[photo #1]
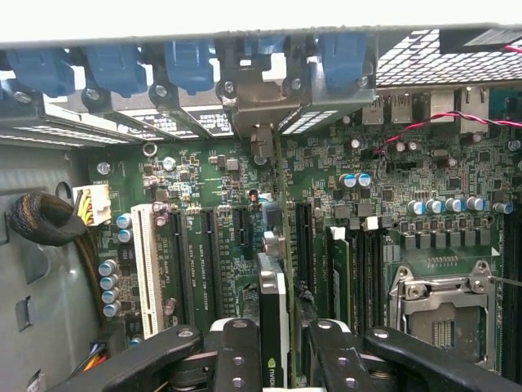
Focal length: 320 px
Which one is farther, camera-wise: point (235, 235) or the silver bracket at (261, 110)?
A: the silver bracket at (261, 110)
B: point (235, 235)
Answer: B
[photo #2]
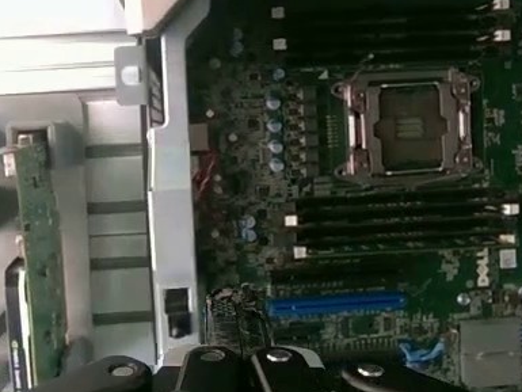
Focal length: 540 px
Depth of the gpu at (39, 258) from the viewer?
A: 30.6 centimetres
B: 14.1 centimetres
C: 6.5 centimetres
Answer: A
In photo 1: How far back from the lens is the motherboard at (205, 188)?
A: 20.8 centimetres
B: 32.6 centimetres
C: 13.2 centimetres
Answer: A
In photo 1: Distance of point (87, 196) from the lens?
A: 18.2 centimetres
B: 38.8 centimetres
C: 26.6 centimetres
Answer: A
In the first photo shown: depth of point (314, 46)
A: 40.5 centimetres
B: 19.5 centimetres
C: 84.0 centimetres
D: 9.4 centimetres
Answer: D
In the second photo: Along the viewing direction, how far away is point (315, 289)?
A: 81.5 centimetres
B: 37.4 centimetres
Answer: B
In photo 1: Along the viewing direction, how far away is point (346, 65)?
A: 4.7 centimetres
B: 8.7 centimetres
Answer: B
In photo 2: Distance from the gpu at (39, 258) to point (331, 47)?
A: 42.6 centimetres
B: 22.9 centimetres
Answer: B
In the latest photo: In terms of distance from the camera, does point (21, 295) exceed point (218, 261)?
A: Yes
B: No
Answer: B
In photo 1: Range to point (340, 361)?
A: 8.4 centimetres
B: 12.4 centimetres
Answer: A
